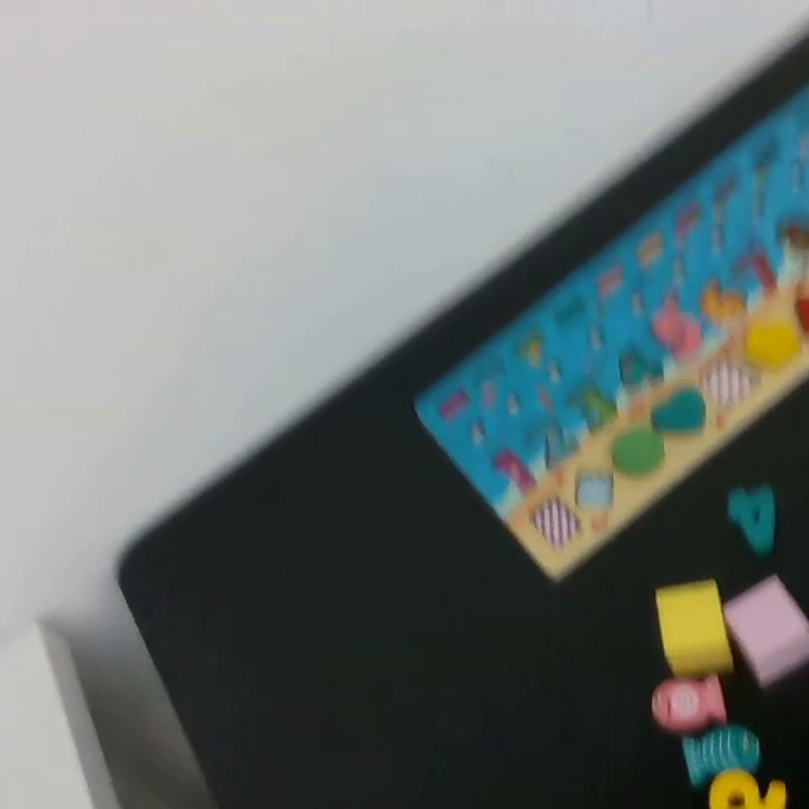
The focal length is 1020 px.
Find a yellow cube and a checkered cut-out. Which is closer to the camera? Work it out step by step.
Yellow cube: pixel (688, 607), depth ≈ 60.7 cm
Checkered cut-out: pixel (557, 523), depth ≈ 70.5 cm
Comparison: 60.7 < 70.5
Closer to the camera: yellow cube
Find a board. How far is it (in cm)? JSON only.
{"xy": [673, 337], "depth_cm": 76.0}
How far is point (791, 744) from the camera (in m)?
0.575
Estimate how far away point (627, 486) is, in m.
0.704
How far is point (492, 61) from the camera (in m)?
0.714
